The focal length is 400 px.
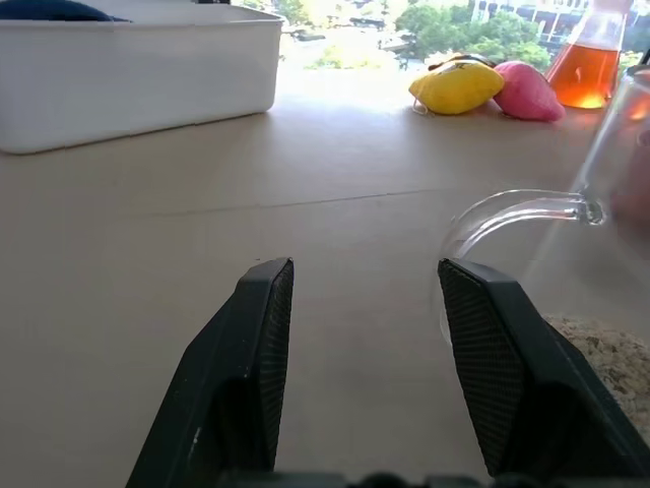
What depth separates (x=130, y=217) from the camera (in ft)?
0.767

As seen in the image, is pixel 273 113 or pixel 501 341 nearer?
pixel 501 341

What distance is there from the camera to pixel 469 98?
17.51 inches

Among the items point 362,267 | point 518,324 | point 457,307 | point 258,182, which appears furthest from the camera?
point 258,182

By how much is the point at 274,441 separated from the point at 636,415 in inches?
4.63

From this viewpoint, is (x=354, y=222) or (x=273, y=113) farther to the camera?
(x=273, y=113)

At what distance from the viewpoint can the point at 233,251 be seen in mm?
213

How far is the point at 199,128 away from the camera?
35.8 centimetres

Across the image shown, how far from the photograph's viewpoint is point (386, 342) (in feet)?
0.533

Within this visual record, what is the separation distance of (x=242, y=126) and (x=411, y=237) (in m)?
0.221

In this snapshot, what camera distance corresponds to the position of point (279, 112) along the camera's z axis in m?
0.415

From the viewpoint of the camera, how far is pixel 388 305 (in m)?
0.182

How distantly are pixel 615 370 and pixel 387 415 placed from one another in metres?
0.082

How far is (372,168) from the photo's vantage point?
1.040 ft

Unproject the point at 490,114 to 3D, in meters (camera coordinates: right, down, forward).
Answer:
(0.194, -0.160, 0.474)

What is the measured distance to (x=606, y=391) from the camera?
63 mm

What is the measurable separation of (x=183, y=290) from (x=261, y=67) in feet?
0.832

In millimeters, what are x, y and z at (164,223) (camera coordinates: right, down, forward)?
(-100, -13, 231)

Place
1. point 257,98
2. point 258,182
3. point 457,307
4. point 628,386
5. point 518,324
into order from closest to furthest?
point 518,324 → point 457,307 → point 628,386 → point 258,182 → point 257,98

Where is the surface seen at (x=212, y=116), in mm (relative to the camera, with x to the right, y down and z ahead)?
(-106, -116, 347)

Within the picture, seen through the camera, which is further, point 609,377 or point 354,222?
point 354,222

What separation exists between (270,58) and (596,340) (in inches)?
13.29

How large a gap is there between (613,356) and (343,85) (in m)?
0.469
